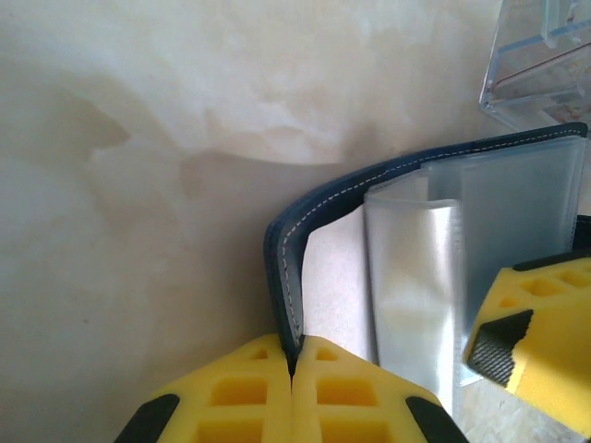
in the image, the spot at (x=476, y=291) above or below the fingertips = above
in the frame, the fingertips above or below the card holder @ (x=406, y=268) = below
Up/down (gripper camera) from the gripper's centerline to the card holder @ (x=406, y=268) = up
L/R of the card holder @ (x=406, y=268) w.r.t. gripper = right
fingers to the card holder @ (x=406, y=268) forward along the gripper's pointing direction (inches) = 0.9
